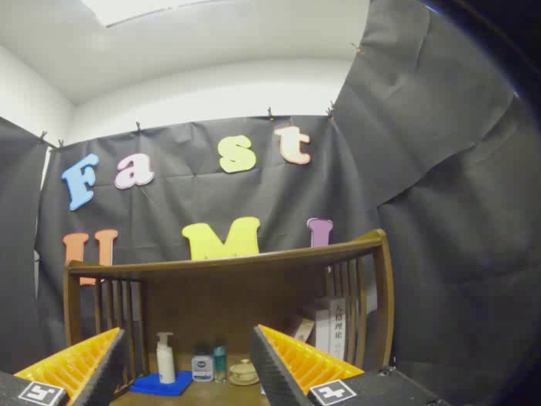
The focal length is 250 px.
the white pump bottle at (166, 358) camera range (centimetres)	48.8
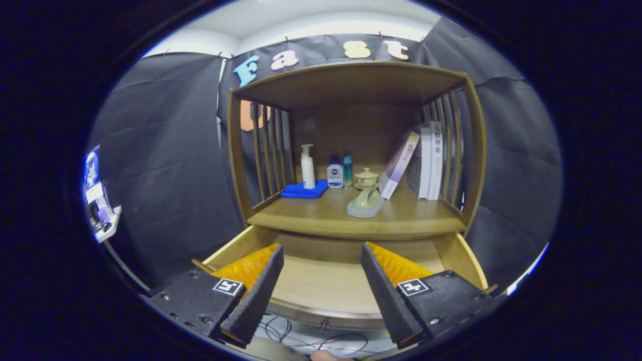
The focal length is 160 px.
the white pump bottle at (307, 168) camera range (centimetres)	59.5
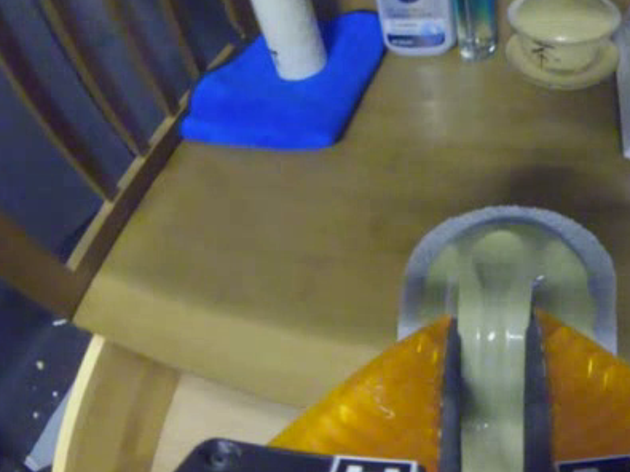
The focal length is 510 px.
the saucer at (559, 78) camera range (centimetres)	31.3
